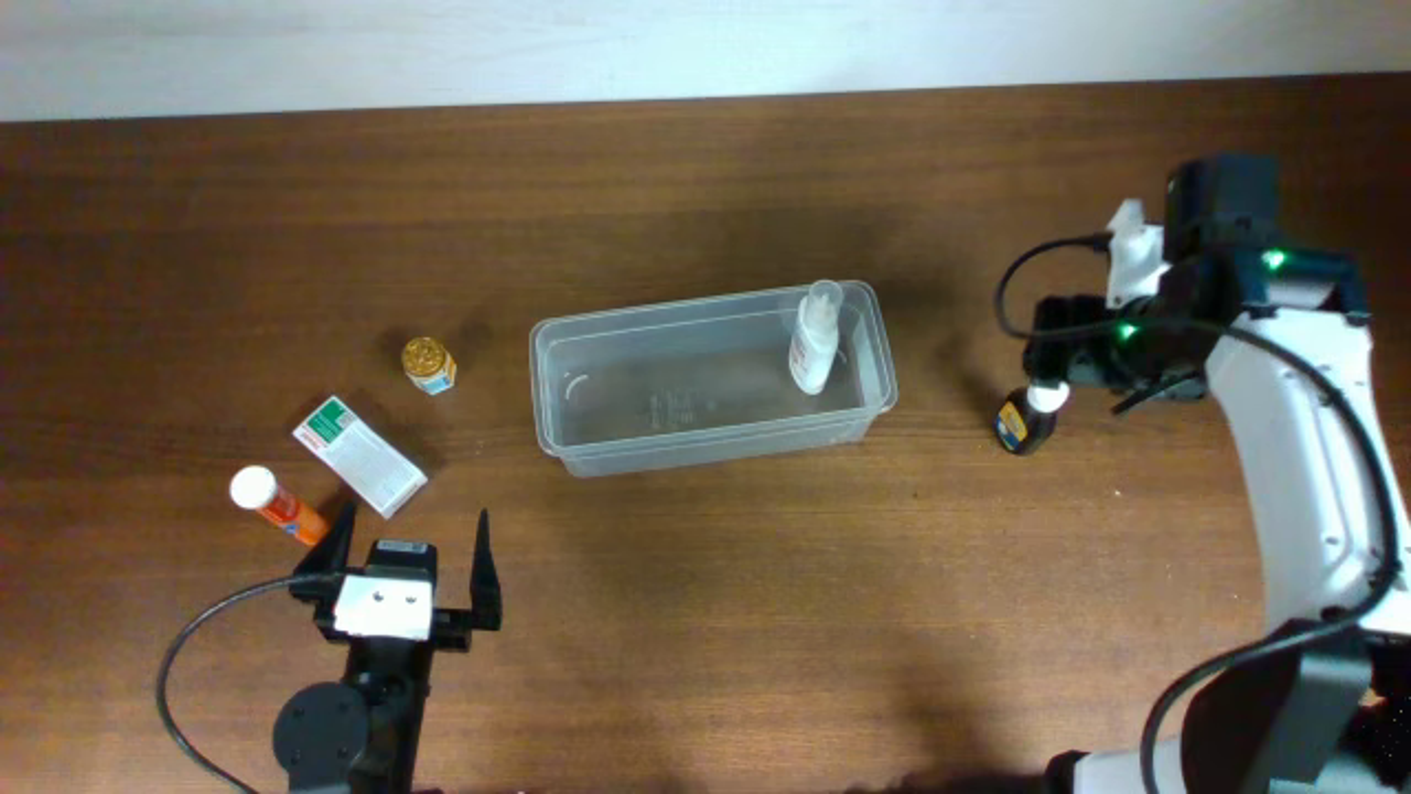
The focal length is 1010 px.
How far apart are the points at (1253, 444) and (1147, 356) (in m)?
0.161
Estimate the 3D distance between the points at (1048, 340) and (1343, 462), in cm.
27.8
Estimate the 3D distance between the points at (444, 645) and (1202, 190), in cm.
59.5
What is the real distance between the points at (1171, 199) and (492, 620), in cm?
55.1
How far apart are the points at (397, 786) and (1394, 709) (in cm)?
56.2
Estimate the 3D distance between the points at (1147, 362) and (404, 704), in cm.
54.7
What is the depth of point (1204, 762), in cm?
48.2
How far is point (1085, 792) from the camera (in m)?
0.665
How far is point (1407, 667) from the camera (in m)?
0.445
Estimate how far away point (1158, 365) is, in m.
0.666
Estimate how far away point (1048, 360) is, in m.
0.740
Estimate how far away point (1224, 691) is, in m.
0.471
